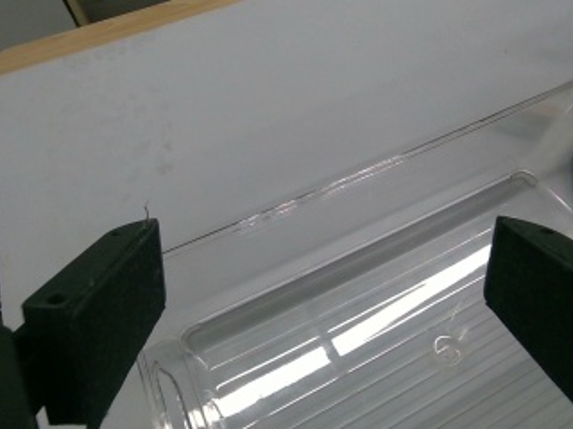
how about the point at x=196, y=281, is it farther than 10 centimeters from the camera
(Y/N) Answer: Y
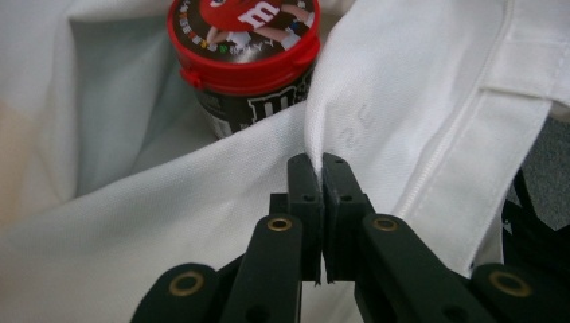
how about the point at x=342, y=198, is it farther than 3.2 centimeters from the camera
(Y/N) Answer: Y
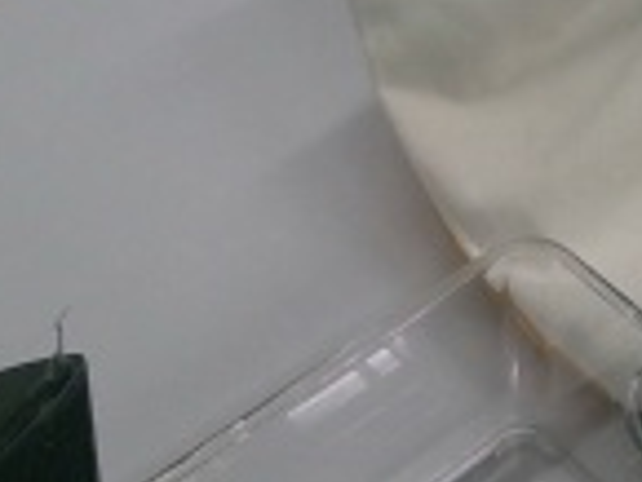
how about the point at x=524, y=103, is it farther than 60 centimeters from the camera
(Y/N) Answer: N
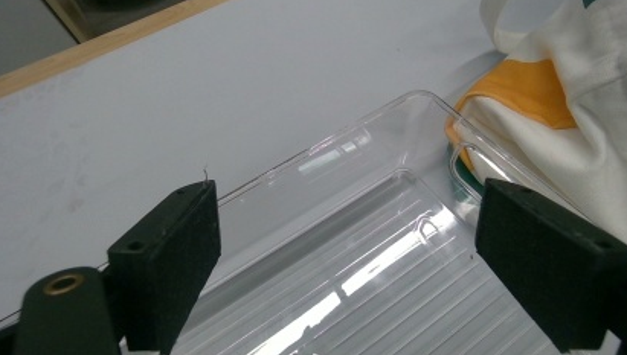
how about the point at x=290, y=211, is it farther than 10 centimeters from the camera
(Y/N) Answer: Y
